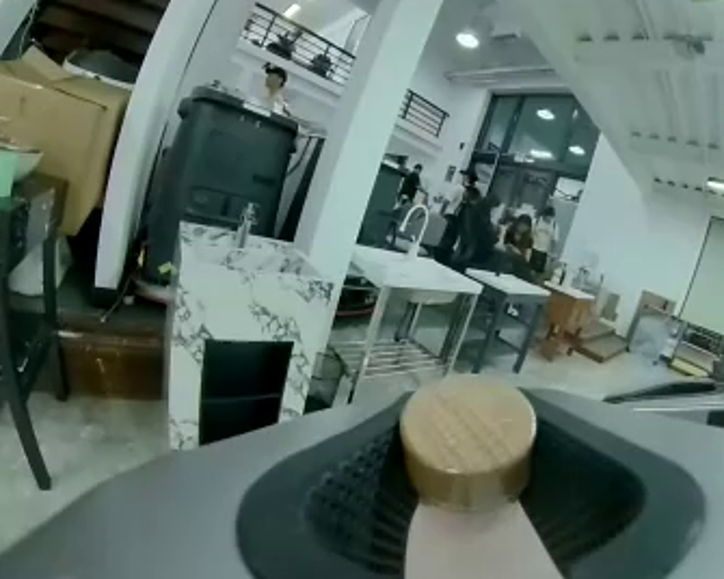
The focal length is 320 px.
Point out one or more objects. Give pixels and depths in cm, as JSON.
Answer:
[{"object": "round wooden cap", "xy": [470, 443], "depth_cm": 8.8}]

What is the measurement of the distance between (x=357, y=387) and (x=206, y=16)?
8.352ft

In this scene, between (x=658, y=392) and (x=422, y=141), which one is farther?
(x=422, y=141)

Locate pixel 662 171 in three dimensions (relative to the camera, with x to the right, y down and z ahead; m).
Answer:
(4.551, -1.737, 3.432)

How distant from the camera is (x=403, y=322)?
6.819 ft

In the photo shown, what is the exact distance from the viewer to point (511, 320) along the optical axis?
3.009 m

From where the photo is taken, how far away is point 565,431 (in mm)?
76

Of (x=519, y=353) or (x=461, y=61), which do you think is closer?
(x=519, y=353)

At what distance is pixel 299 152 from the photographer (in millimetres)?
2008

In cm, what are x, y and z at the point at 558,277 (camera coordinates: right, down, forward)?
(215.5, -8.4, 319.0)

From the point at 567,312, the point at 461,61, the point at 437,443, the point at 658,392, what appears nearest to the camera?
the point at 437,443

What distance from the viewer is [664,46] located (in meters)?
1.196

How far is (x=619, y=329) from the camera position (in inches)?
173.72

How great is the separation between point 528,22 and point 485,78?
4238 millimetres

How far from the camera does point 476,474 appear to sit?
0.083 m

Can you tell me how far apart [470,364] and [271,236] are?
169.2 cm

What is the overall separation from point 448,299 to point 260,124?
4.374 ft

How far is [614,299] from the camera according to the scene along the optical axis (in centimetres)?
445.2
